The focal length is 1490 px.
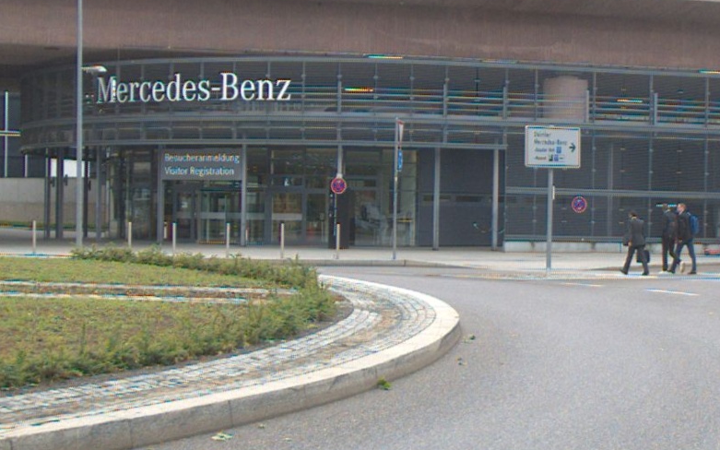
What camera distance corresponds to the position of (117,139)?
61.8m

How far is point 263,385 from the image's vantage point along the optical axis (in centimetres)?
1078

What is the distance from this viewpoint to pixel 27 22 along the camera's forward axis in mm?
61489

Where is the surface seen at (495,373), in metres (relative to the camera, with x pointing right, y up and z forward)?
(1.24, -1.28, 13.50)

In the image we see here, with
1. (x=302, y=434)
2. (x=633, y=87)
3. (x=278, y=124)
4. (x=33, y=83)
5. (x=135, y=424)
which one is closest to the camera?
(x=135, y=424)

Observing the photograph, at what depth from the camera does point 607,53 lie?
6607 centimetres

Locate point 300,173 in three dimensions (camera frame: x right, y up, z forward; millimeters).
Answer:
(-3131, 2566, 78148)

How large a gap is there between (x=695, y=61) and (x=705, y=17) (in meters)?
2.01

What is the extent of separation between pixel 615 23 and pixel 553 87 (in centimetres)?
391

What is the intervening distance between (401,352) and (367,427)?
2.92 m

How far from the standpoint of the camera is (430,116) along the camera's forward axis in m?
58.9

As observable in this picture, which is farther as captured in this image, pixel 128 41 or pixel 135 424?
pixel 128 41

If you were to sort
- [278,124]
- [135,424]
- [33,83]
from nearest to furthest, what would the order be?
[135,424] → [278,124] → [33,83]

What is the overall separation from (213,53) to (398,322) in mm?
46679

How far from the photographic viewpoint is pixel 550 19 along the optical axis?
65.6m

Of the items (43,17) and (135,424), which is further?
(43,17)

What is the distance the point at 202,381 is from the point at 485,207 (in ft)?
172

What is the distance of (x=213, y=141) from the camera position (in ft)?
195

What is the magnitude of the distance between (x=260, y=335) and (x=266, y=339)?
0.67 feet

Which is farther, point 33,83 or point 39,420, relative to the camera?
point 33,83

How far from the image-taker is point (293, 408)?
1043cm

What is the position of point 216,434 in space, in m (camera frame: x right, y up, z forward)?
(-0.91, -1.27, 9.50)

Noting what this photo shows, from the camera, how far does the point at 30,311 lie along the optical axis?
600 inches
